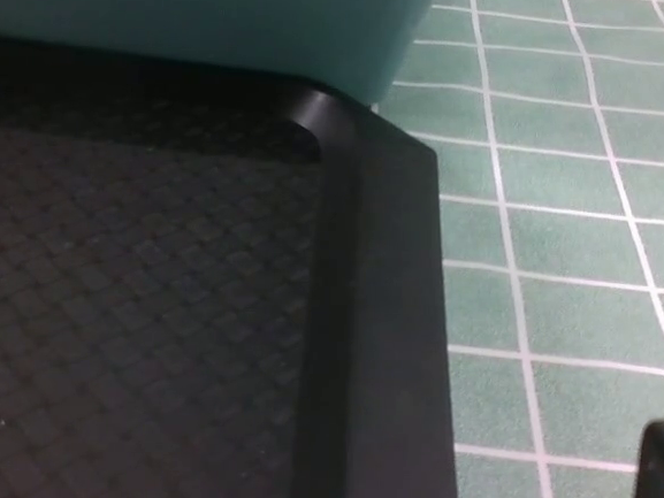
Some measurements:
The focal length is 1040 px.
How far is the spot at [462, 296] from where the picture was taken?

The camera is 33.2 centimeters from the spot at [462, 296].

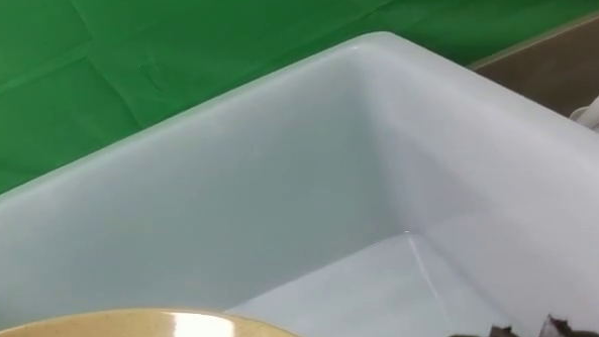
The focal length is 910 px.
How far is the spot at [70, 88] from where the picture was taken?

The camera is 66.5 centimeters from the spot at [70, 88].

